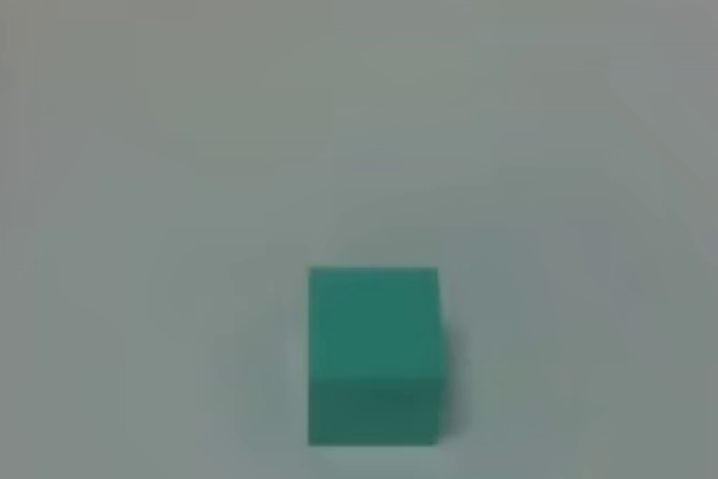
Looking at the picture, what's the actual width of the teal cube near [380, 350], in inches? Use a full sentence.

The teal cube near [380, 350] measures 1.6 inches across.

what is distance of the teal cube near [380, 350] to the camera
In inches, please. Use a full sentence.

The teal cube near [380, 350] appears at a camera distance of 15.2 inches.

